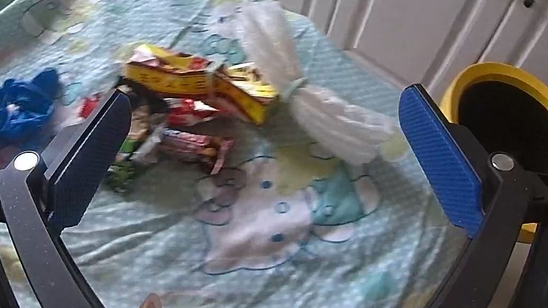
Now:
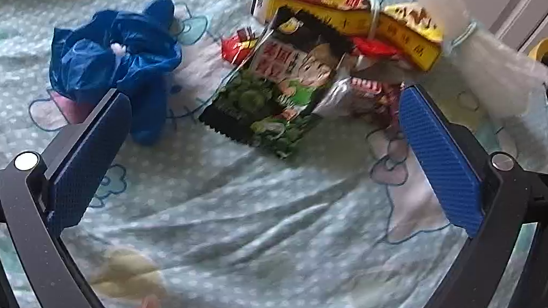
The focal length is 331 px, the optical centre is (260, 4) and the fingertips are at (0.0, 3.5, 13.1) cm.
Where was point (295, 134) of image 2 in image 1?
[124, 175]
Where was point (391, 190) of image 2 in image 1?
[210, 229]
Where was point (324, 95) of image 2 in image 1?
[141, 146]
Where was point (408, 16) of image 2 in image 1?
[249, 74]
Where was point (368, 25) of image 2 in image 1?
[205, 86]
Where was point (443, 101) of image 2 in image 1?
[287, 150]
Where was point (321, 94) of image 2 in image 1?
[139, 145]
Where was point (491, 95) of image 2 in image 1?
[331, 146]
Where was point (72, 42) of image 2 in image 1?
out of view
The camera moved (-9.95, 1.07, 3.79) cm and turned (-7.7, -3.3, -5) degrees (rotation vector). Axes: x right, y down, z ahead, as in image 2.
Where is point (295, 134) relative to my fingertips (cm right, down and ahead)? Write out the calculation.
In image 1: (124, 175)
Lens distortion: too large to triangulate
Depth by eye ≈ 15.5 cm
Right of the camera ≈ 1.7 cm
Down from the camera ≈ 6.5 cm
From the fingertips = (right, down, depth) − fingertips = (1.7, 6.5, 15.5) − (0.0, 3.5, 13.1) = (1.7, 3.0, 2.4) cm
If I closed now, would that point be between the fingertips? no
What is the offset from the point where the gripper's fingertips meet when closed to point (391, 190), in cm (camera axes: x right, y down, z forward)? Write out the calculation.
In image 1: (210, 229)
Lens distortion: too large to triangulate
Depth by eye ≈ 14.5 cm
Right of the camera ≈ 7.0 cm
Down from the camera ≈ 9.9 cm
From the fingertips = (right, down, depth) − fingertips = (7.0, 9.9, 14.5) − (0.0, 3.5, 13.1) = (7.0, 6.4, 1.4) cm
If I closed now, would that point be between the fingertips? no
